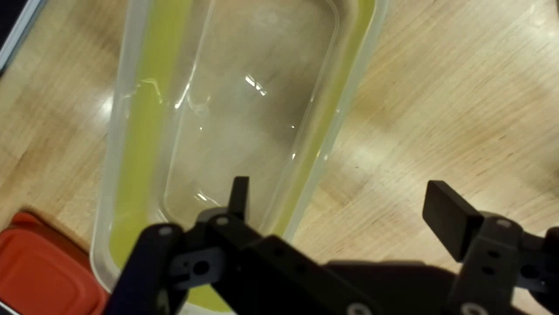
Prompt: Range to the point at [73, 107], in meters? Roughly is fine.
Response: approx. 0.25 meters

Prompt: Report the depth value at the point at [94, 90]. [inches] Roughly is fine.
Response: approx. 9 inches

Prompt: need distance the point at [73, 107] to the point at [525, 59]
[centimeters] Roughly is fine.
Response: approx. 31 centimeters

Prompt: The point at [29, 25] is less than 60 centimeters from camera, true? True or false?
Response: true

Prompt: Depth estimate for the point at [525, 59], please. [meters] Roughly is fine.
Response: approx. 0.19 meters

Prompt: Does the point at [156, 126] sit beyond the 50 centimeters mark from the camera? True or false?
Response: false

